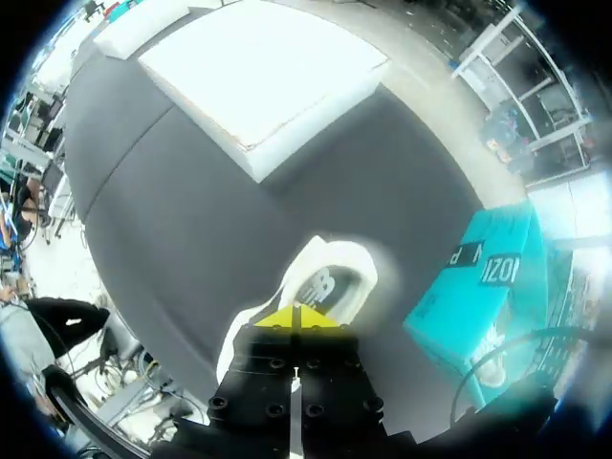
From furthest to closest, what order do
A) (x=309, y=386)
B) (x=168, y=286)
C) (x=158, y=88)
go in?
(x=158, y=88) → (x=168, y=286) → (x=309, y=386)

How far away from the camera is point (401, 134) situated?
1.009 feet

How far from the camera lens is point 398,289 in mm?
288

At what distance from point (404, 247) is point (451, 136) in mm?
264

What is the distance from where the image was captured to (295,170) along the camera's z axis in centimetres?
28.9

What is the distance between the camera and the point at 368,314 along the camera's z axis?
28.2 centimetres

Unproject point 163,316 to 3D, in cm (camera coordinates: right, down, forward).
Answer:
(-22.7, 14.3, 25.9)

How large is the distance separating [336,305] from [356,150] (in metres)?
0.235

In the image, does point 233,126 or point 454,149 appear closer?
point 233,126

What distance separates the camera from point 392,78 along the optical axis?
11.69 inches

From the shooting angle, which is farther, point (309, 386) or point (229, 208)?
point (229, 208)

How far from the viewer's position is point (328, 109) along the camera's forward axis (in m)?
0.240

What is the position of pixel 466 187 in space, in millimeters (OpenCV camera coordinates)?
(351, -90, 313)

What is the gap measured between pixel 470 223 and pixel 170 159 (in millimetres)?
577

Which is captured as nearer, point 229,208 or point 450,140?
point 229,208

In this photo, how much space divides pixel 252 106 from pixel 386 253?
10.76 inches

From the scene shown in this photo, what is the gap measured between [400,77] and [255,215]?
15.57 inches

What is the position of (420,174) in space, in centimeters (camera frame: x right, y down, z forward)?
(21.4, -10.0, 30.5)

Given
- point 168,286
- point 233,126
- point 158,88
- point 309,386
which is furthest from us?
point 158,88

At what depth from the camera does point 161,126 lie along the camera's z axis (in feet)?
0.915

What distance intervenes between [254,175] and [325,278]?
0.160m

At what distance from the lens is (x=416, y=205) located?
0.300 meters

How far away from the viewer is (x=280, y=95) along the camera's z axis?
19.2 cm
